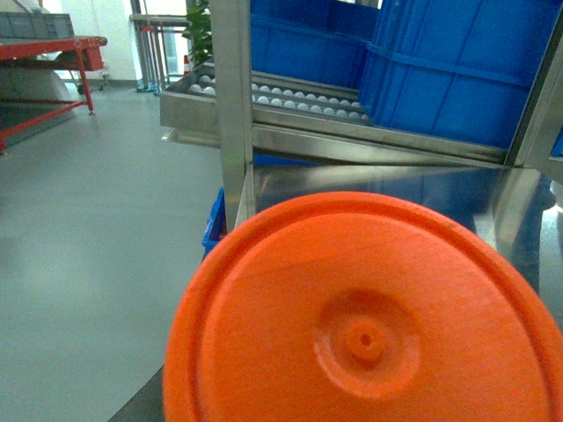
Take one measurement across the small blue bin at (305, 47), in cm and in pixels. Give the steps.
Real span ≈ 15.8 cm
Endpoints: (299, 79), (310, 29)
Apparent span = √((310 − 299)² + (79 − 29)²) = 51 px
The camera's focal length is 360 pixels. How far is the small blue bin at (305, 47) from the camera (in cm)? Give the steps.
Depth = focal length × real span ÷ apparent span = 360 × 15.8 ÷ 51 = 111.5 cm
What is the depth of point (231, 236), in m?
0.090
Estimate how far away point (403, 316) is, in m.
0.079
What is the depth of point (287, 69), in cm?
117.8
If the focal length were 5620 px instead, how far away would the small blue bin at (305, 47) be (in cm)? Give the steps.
Depth = focal length × real span ÷ apparent span = 5620 × 15.8 ÷ 51 = 1741.1 cm
